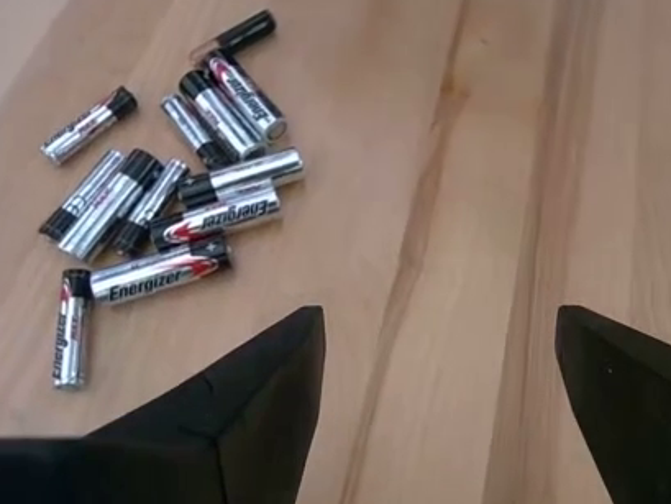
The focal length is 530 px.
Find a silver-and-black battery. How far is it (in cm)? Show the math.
Pixel: (86, 237)
Edge pixels: (73, 255), (150, 155)
Span in pixels = √((150 - 73)² + (255 - 155)²) = 126 px
True span ≈ 4.8 cm
Distance from the camera = focal length · true span / span in pixels = 530 · 4.8 / 126 = 20.2 cm
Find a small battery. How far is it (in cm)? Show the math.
Pixel: (76, 291)
Edge pixels: (68, 390), (77, 270)
Span in pixels = √((77 - 68)² + (390 - 270)²) = 120 px
True span ≈ 4.3 cm
Distance from the camera = focal length · true span / span in pixels = 530 · 4.3 / 120 = 19.0 cm
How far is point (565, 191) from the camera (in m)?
0.24
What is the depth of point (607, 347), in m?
0.09
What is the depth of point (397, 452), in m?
0.19
